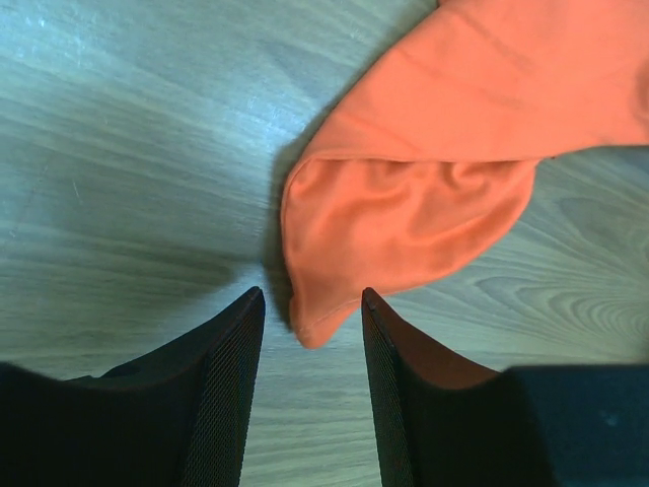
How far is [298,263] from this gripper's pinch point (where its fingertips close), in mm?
21

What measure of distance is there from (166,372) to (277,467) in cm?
15.5

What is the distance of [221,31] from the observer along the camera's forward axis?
13.1cm

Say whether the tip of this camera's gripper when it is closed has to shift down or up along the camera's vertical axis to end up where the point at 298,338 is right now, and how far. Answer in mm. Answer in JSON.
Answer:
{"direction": "down", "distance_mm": 21}

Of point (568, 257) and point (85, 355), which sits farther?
point (568, 257)

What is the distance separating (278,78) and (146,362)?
0.358 feet

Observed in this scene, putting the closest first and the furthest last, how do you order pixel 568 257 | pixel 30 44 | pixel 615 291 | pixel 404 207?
pixel 30 44 → pixel 404 207 → pixel 568 257 → pixel 615 291

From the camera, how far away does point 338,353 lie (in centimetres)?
19.9

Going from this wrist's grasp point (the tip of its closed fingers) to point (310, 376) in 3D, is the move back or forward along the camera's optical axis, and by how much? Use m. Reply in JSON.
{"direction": "forward", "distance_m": 0.045}

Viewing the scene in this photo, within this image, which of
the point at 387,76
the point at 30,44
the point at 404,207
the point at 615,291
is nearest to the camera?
the point at 30,44

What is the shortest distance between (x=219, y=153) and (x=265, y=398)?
11.2 centimetres

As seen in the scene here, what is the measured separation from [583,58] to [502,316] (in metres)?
0.158

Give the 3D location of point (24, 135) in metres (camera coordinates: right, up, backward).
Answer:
(-0.087, 0.033, -0.113)

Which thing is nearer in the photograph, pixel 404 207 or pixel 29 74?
pixel 29 74

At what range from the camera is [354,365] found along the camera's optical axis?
208 millimetres

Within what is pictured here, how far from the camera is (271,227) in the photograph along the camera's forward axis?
16.1cm

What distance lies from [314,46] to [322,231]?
0.235ft

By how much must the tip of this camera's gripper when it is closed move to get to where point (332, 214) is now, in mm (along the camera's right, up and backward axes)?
(8, 33, -19)

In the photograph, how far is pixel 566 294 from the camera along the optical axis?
0.990 ft

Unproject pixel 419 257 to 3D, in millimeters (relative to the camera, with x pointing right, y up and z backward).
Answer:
(45, -4, -193)

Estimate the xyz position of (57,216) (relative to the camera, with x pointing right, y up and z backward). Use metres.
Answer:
(-0.084, 0.010, -0.123)

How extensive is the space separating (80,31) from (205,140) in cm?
4.5

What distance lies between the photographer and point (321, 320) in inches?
6.87

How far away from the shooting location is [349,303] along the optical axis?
0.180m

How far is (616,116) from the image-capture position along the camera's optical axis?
235 mm

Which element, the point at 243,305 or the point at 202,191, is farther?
the point at 202,191

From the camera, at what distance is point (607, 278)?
1.085ft
